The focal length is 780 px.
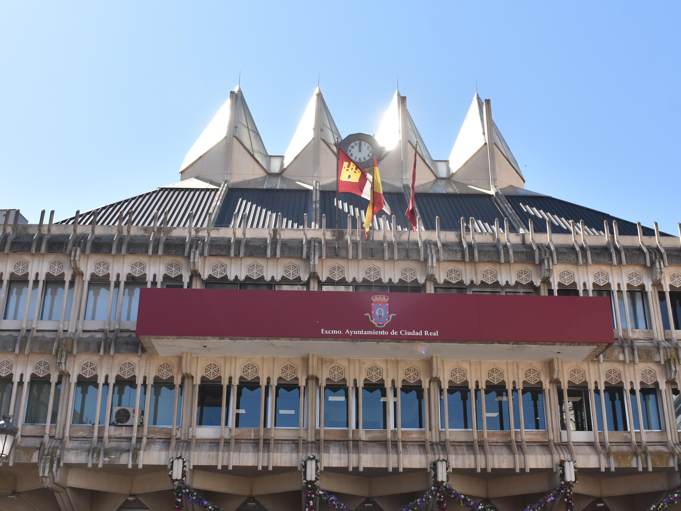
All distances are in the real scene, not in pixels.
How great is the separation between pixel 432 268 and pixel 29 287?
14.2 meters

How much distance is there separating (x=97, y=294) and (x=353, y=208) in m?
11.6

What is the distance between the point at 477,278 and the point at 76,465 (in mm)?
14979

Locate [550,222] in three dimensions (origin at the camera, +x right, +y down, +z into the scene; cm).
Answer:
(869, -135, 3234)

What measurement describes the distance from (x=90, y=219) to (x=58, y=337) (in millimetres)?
6336

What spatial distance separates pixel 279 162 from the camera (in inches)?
1574

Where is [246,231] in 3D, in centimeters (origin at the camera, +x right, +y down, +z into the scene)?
(-345, -88, 2874)

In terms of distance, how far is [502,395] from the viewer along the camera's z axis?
1064 inches

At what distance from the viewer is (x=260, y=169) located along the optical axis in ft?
127

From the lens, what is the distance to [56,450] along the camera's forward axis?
81.2 ft

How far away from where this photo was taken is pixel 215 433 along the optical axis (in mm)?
25912

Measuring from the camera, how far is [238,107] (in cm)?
4120

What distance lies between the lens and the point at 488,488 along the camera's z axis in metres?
27.2

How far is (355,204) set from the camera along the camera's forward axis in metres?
34.6

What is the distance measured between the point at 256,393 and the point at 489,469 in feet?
26.8

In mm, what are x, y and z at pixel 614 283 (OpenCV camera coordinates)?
(9898, 1023, 28145)

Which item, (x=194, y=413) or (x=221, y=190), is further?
(x=221, y=190)

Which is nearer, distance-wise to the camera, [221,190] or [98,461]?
[98,461]

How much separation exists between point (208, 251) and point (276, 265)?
8.08 feet

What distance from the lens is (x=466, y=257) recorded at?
2810cm

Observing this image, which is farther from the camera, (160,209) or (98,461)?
(160,209)
